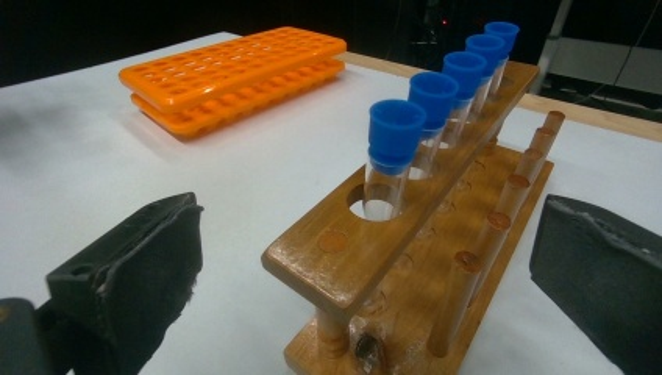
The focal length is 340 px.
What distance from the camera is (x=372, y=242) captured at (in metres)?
0.114

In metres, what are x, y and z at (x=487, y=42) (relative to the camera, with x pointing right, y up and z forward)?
(0.073, 0.067, 0.157)

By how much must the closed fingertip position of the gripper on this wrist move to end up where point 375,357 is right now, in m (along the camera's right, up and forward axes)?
(0.011, -0.070, 0.039)

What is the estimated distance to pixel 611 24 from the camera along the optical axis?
1.514 m

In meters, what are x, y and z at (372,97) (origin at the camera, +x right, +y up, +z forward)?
(0.050, 0.108, 0.409)

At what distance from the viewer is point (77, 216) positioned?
0.254 meters

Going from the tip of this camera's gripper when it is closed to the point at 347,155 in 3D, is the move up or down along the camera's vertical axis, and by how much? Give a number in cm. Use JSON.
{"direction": "up", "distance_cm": 3.5}

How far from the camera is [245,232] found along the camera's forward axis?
239 millimetres

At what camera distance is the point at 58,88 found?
0.458m

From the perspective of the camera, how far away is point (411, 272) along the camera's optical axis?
0.190 m

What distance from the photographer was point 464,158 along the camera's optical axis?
15.1 centimetres

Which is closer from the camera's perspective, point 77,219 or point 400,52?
point 77,219

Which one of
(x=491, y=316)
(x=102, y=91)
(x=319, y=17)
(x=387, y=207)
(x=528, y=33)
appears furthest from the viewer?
(x=528, y=33)

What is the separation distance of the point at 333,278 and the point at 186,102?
0.874ft

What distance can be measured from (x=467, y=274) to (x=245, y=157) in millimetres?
239

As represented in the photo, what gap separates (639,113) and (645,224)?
190.8 cm

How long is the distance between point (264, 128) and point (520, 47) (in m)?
2.066

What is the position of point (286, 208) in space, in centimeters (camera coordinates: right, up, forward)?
(-3.3, -1.6, 25.6)

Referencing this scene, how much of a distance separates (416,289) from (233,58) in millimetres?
337

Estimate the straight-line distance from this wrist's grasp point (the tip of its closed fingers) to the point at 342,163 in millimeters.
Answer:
191

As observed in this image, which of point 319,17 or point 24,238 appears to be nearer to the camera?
point 24,238

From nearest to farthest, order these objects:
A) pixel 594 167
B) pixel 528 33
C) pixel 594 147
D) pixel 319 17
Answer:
pixel 594 167 < pixel 594 147 < pixel 319 17 < pixel 528 33

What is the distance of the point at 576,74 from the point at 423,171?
1.691 m

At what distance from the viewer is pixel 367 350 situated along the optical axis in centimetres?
15.4

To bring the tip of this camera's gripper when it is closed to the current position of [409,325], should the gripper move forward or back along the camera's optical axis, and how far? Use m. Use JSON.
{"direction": "forward", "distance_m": 0.053}

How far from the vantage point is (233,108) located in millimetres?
350

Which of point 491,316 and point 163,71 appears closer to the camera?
point 491,316
